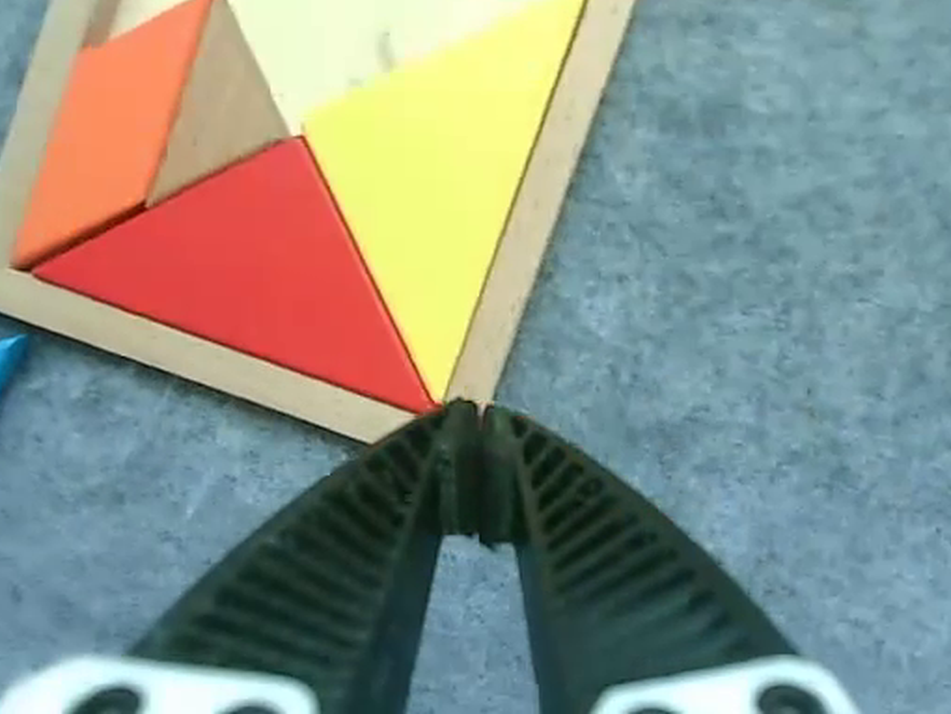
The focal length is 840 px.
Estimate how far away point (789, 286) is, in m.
0.180
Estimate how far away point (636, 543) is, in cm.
9.6
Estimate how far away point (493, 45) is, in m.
0.175
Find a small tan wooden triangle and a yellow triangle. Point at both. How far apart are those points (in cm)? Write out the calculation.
Small tan wooden triangle: pixel (230, 118), depth ≈ 17.9 cm
Yellow triangle: pixel (424, 150), depth ≈ 17.6 cm
Offset in the image plane ≈ 4.2 cm
Depth offset = 17.9 - 17.6 = 0.3 cm
Straight-line distance = √(offset in the image plane² + depth offset²) = √(4.2² + 0.3²) = 4.2 cm
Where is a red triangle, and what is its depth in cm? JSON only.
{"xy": [245, 261], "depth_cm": 17.9}
